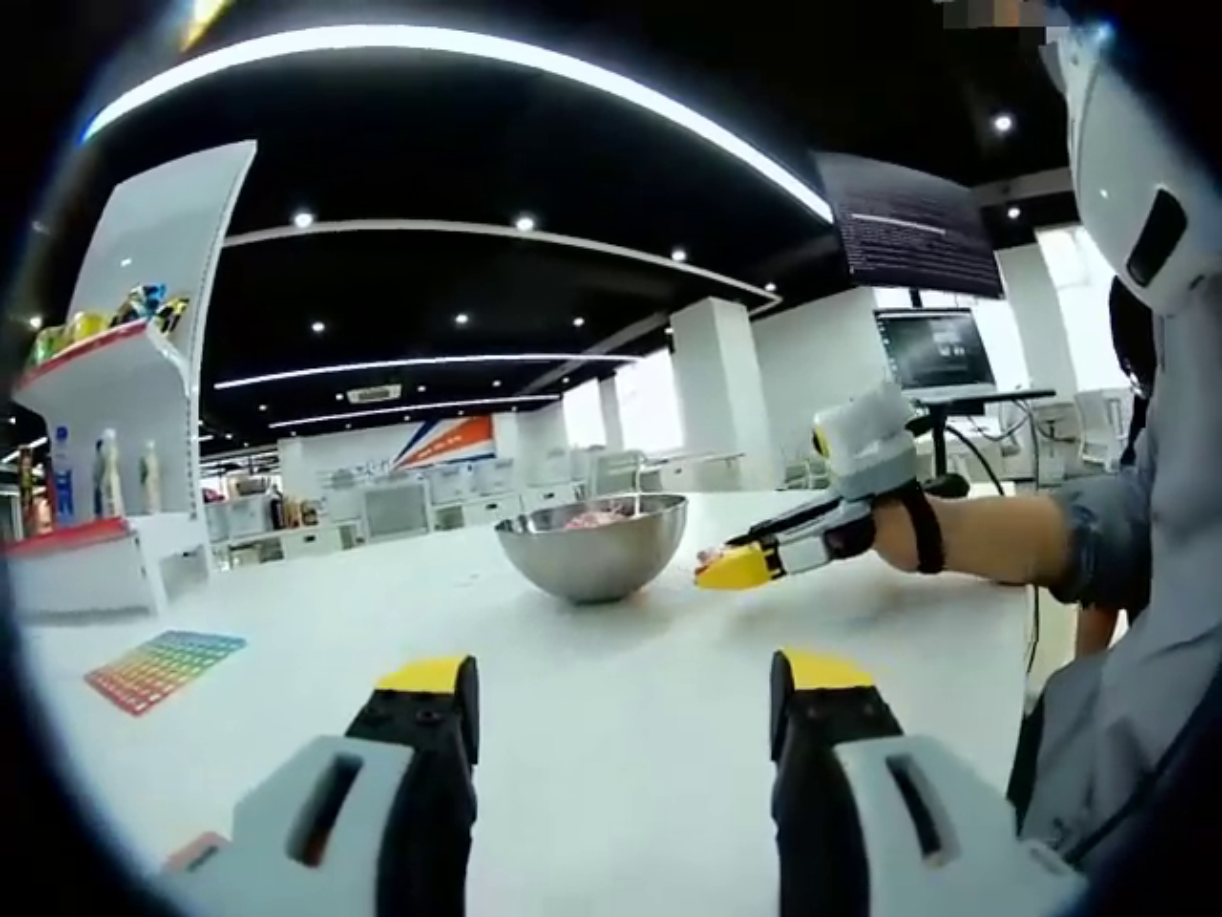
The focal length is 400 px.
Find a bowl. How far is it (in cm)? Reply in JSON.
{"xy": [579, 564], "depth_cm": 32.8}
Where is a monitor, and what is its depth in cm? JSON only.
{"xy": [936, 348], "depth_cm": 76.0}
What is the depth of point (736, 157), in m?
1.837
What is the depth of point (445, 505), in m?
2.280
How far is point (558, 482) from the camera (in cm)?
279.8
